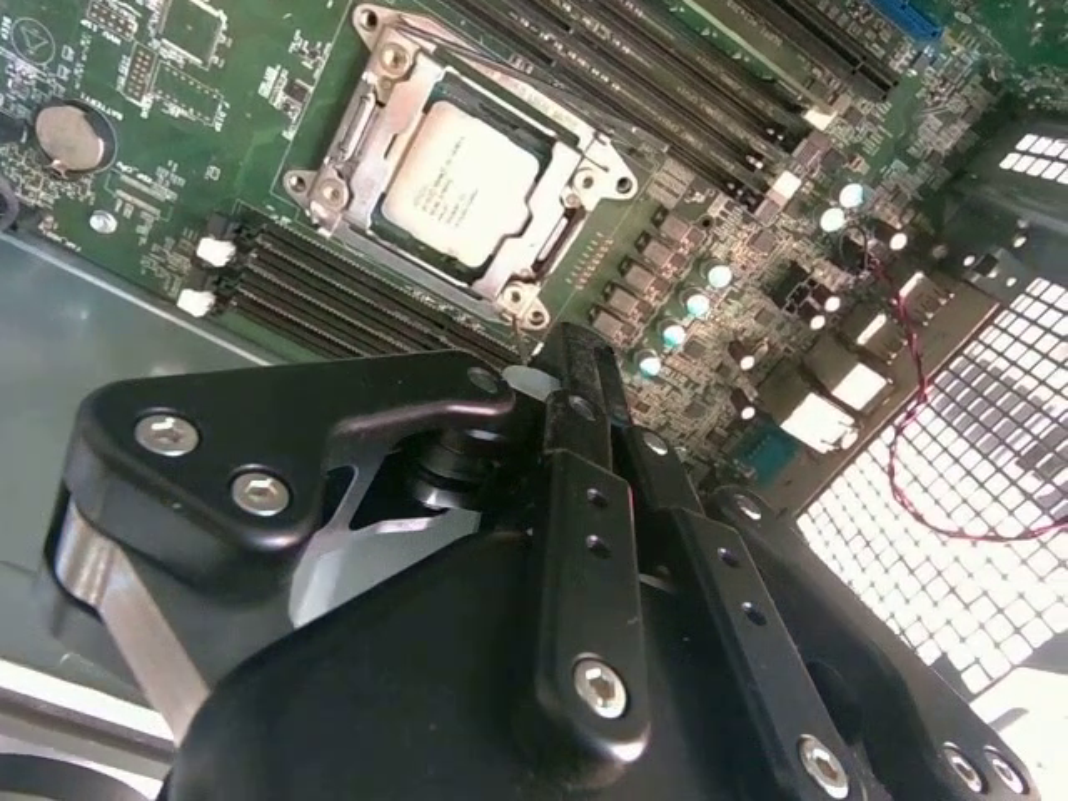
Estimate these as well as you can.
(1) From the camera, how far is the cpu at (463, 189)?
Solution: 0.219 m
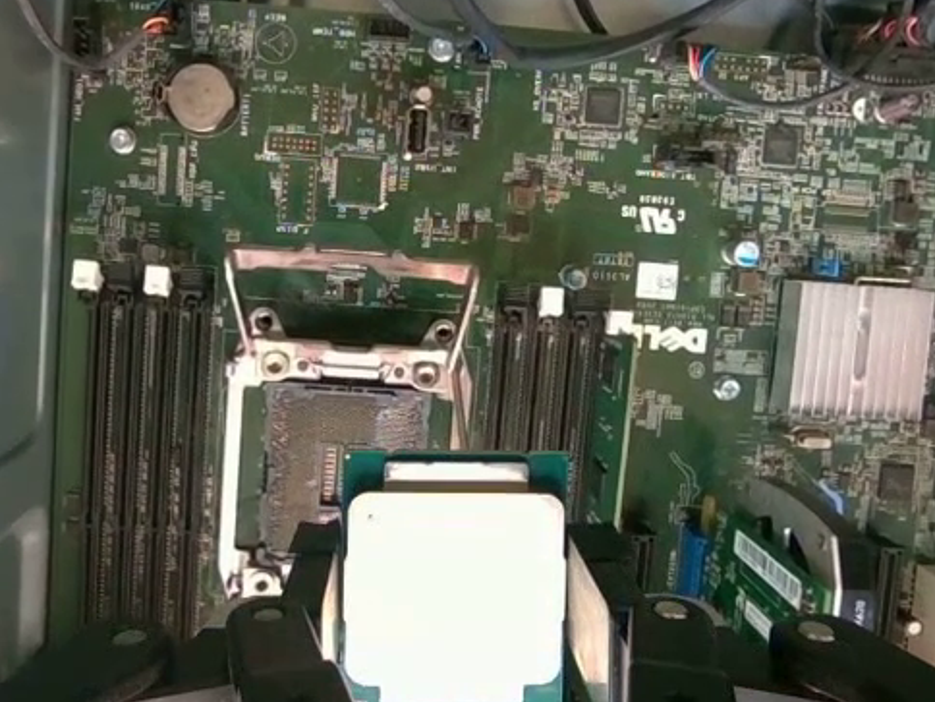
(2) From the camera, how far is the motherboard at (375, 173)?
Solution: 0.240 m
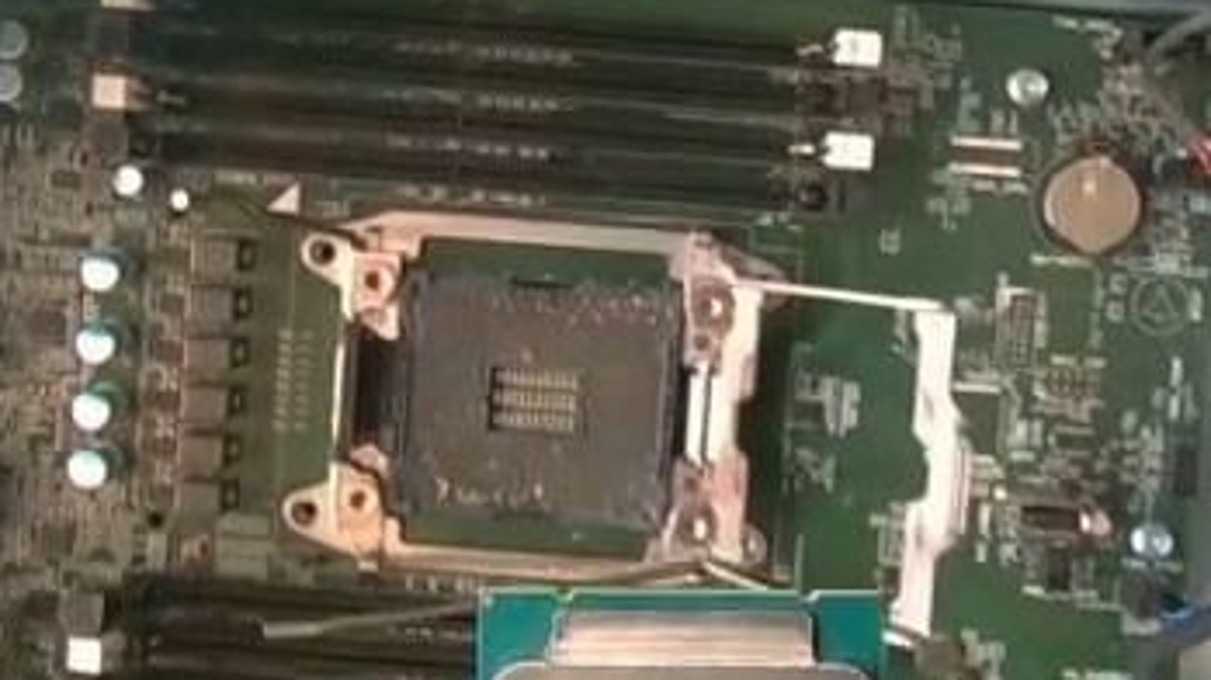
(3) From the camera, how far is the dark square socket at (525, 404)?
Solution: 0.294 m
